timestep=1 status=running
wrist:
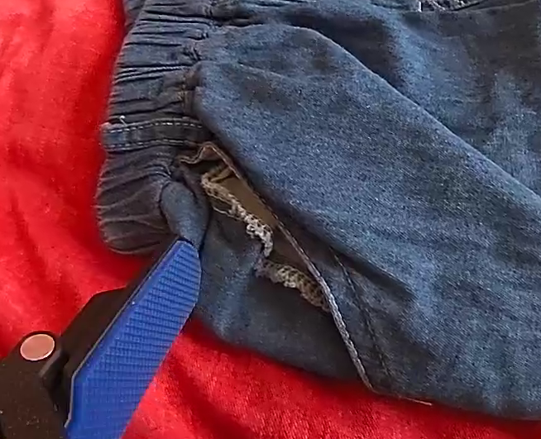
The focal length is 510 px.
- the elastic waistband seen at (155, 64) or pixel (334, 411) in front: Pixel (334, 411).
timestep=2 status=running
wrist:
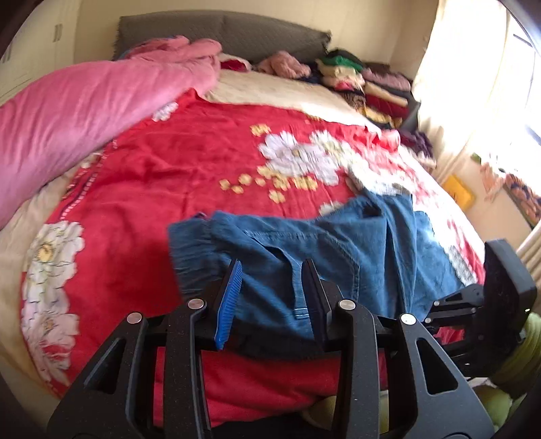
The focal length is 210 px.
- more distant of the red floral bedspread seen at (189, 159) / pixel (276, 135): Pixel (276, 135).
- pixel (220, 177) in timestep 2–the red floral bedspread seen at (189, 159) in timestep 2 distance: 2.6 inches.
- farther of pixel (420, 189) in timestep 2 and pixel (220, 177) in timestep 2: Pixel (420, 189) in timestep 2.
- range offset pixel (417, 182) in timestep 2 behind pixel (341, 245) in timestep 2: 10.5 inches.
